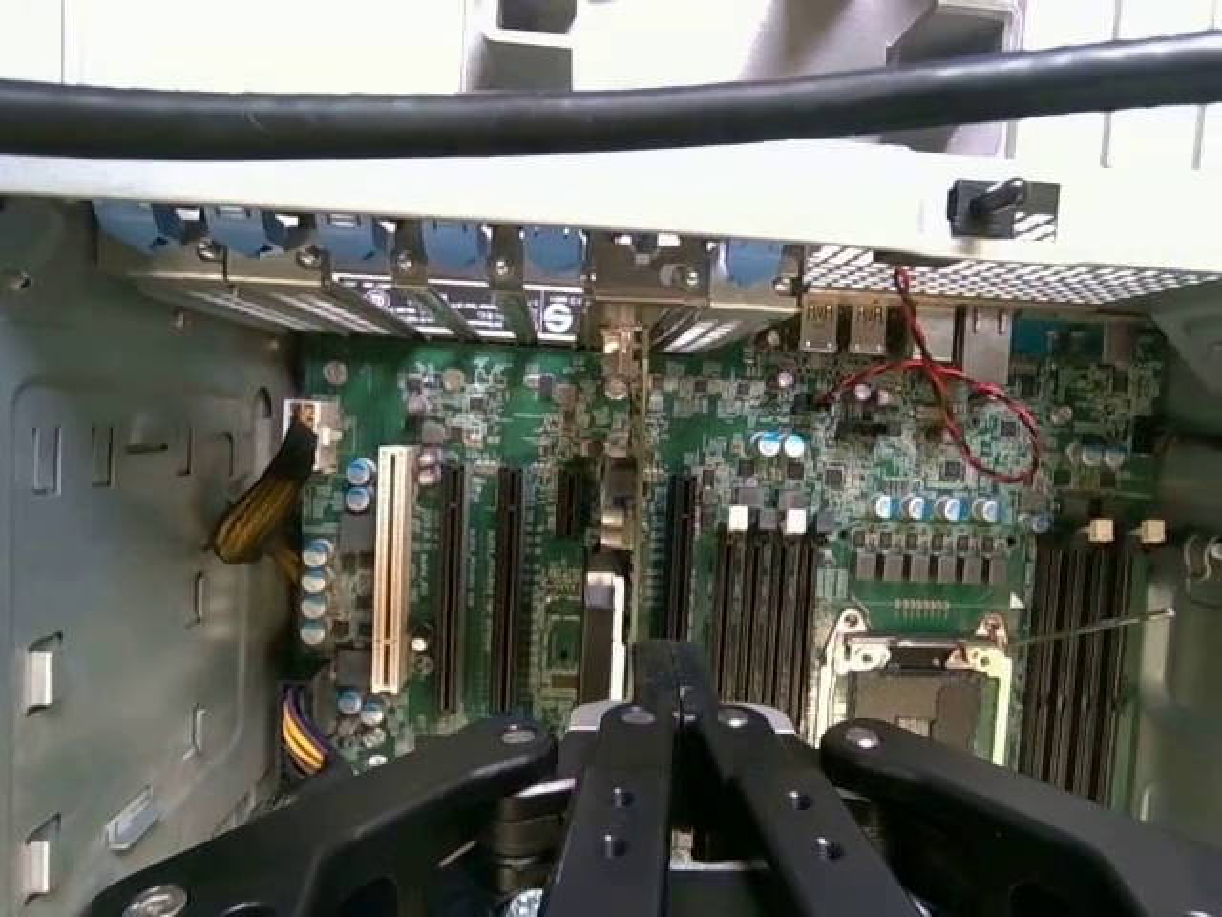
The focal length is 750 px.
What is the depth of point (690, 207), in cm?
12.0
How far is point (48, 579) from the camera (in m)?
0.148
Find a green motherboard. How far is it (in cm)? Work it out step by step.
Pixel: (854, 574)
Endpoints: (301, 524), (1142, 564)
Size in pixels = sqrt((1142 - 301)^2 + (564 - 524)^2) = 842 px
Real size ≈ 31.9 cm
Depth = focal length * real size / size in pixels = 750 * 31.9 / 842 = 28.4 cm
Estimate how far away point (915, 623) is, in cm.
28.5
